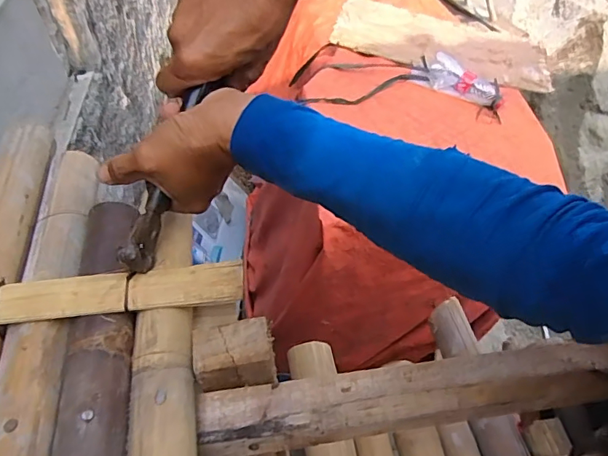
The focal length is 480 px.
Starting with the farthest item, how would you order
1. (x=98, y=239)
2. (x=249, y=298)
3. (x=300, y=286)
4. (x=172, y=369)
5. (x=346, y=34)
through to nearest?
(x=249, y=298), (x=346, y=34), (x=300, y=286), (x=98, y=239), (x=172, y=369)

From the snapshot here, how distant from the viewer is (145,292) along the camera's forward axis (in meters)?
0.381

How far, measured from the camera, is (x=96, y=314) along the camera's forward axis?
0.373 m

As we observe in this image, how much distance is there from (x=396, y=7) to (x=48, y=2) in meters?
1.187

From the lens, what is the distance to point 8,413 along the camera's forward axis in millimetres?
327

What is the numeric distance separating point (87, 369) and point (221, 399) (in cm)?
10.2

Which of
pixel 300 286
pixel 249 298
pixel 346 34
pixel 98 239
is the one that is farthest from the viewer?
pixel 249 298

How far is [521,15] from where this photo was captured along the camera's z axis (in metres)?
2.347

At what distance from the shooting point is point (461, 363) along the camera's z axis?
1.314 feet

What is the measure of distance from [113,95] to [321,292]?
1.302 metres

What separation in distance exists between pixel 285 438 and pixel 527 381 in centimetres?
20.2

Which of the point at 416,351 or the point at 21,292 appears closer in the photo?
the point at 21,292

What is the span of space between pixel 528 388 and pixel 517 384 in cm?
1.2

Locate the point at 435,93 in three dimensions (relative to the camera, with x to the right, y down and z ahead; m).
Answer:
(0.366, -0.375, 1.339)

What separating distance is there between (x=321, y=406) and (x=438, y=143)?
1.023 m

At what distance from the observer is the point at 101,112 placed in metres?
1.812

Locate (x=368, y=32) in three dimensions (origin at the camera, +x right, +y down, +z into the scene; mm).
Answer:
(201, -609, 1500)

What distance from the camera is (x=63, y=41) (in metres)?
1.765

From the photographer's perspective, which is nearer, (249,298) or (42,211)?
(42,211)

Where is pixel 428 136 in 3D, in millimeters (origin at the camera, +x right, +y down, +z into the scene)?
(331, -244, 1277)

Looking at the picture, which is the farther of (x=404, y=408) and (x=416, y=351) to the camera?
(x=416, y=351)

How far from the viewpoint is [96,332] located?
1.192 ft

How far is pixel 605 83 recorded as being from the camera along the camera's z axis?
2378 millimetres
